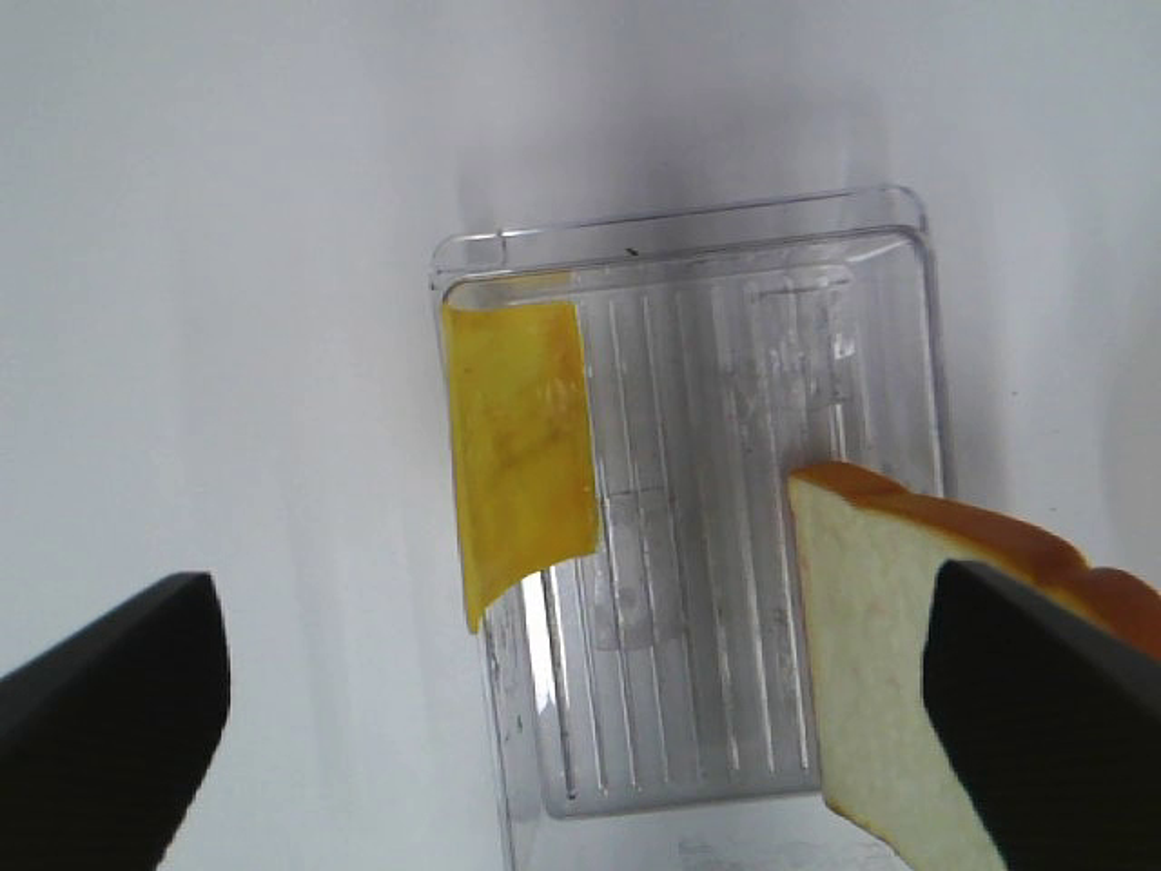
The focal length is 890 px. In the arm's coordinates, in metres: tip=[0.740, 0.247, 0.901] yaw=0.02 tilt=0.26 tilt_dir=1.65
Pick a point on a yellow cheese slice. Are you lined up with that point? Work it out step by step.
Yellow cheese slice: at (521, 443)
Going straight down, the gripper lands at: (575, 441)
Error right in the picture ≈ -0.016 m
Error up in the picture ≈ 0.000 m
Picture right, in the arm's axes = (cos(yaw), sin(yaw)) = (cos(0.02), sin(0.02)) = (1.000, 0.020)
Picture up, in the arm's axes = (-sin(yaw), cos(yaw)) = (-0.020, 1.000)
Move = error right × picture right + error up × picture up = -0.016 × (1.000, 0.020) + 0.000 × (-0.020, 1.000) = (-0.016, 0.000) m
Target = tip + move = (0.740, 0.247) + (-0.016, 0.000) = (0.724, 0.247) m
Length of the move = √((-0.016)² + 0.000²) = 0.016 m
Lined up (within 0.02 m)? 0.016 < 0.02, so yes
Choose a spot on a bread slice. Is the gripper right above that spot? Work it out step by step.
Bread slice: at (877, 539)
Going straight down, the gripper lands at: (575, 441)
Error right in the picture ≈ 0.080 m
Error up in the picture ≈ -0.018 m
Picture right, in the arm's axes = (cos(yaw), sin(yaw)) = (cos(0.02), sin(0.02)) = (1.000, 0.020)
Picture up, in the arm's axes = (-sin(yaw), cos(yaw)) = (-0.020, 1.000)
Move = error right × picture right + error up × picture up = 0.080 × (1.000, 0.020) + (-0.018) × (-0.020, 1.000) = (0.080, -0.016) m
Target = tip + move = (0.740, 0.247) + (0.080, -0.016) = (0.820, 0.231) m
Length of the move = √(0.080² + (-0.016)²) = 0.082 m
Lined up (within 0.02 m)? 0.082 ≥ 0.02, so no
